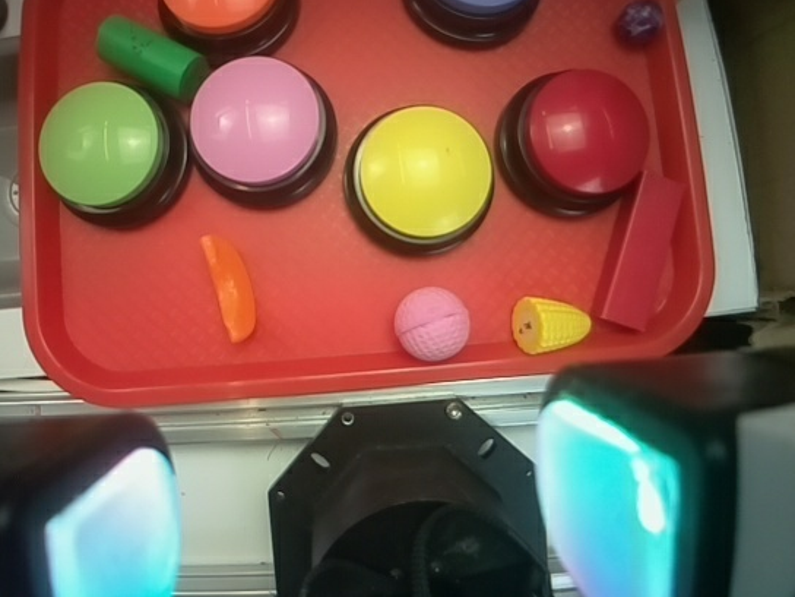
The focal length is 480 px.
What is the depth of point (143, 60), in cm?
27.3
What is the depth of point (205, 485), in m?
0.285
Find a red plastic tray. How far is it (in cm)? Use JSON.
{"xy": [124, 328], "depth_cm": 28.9}
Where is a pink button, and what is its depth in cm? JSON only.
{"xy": [257, 117], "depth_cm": 26.0}
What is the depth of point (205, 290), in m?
0.292
